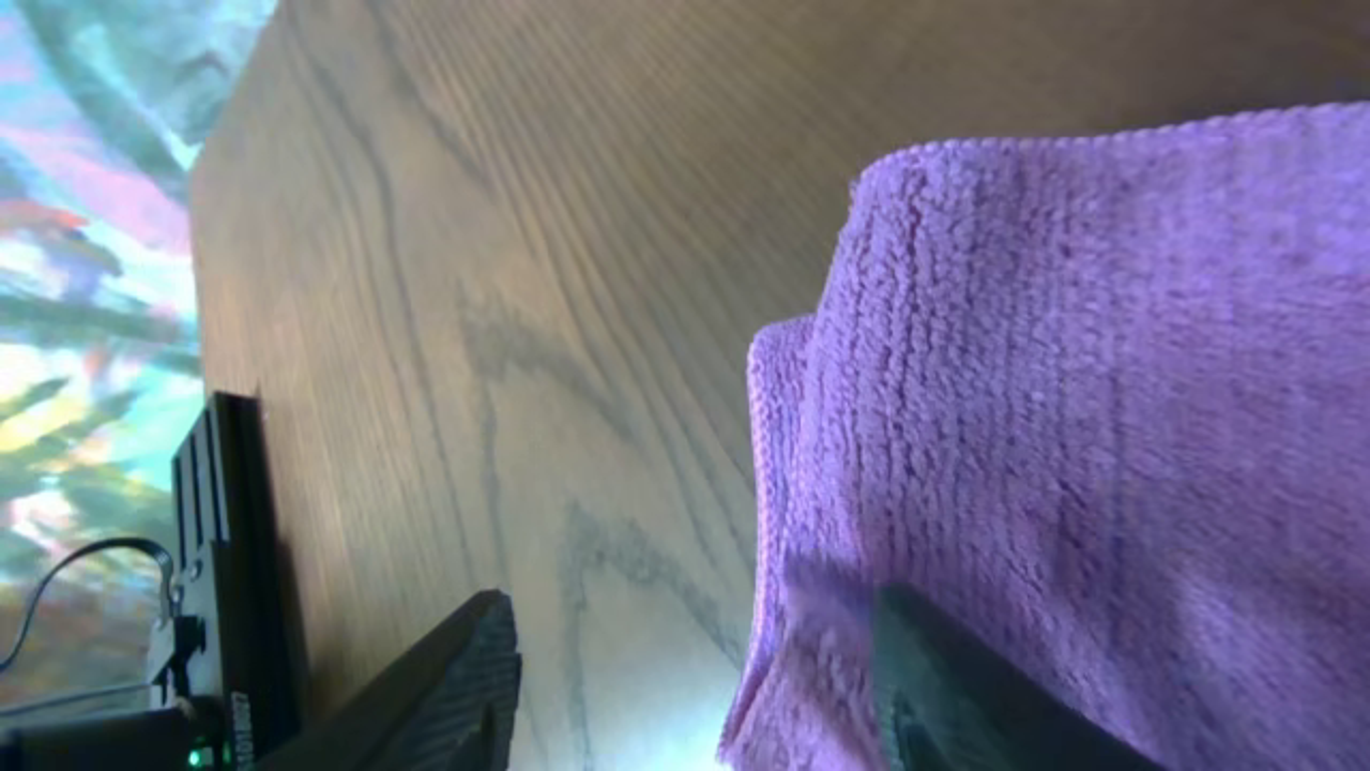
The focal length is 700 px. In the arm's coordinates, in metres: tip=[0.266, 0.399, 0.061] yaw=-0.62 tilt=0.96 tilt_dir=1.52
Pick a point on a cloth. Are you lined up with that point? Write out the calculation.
Cloth: at (1062, 392)
Where the gripper would land if lowered straight down: (793, 635)
Offset right in the picture ≈ 0.047 m
Offset up in the picture ≈ 0.036 m
Picture right, in the arm's axes = (cos(yaw), sin(yaw)) = (cos(-0.62), sin(-0.62)) = (0.814, -0.581)
Picture up, in the arm's axes = (-sin(yaw), cos(yaw)) = (0.581, 0.814)
Move = offset right * picture right + offset up * picture up = 0.047 * (0.814, -0.581) + 0.036 * (0.581, 0.814) = (0.059, 0.002) m
Target = tip + move = (0.266, 0.399) + (0.059, 0.002) = (0.325, 0.401) m
Length of the move = sqrt(0.059^2 + 0.002^2) = 0.059 m
Lined up (within 0.02 m)? 0.059 >= 0.02, so no
